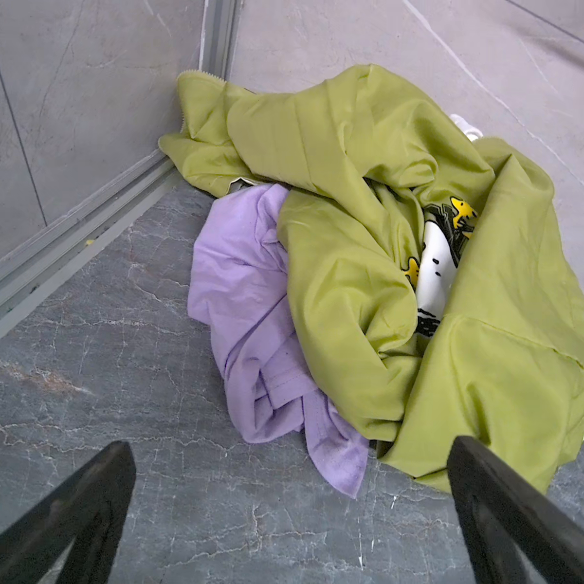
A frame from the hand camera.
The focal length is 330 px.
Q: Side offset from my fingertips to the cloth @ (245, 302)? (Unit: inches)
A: 1.3 inches left
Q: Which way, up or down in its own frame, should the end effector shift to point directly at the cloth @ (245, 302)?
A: down
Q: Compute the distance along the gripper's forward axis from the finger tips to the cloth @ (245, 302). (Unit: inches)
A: 6.1 inches
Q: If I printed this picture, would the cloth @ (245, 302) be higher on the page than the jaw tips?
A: yes
